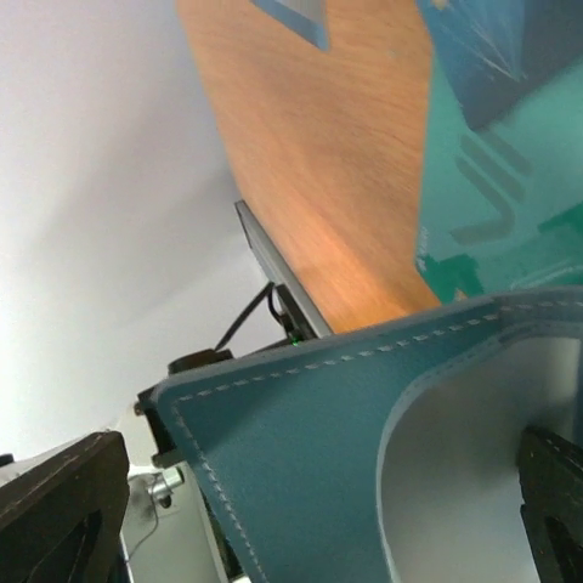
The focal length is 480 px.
If objects in the photo were listed from top to bottom, which of the teal card located at [537, 199] or the blue VIP card located at [497, 47] would come earlier?
A. the teal card
B. the blue VIP card
B
Panning which way, left or right, would be sensible if you want the teal card located at [537, 199] centred in the shot?
A. left
B. right
B
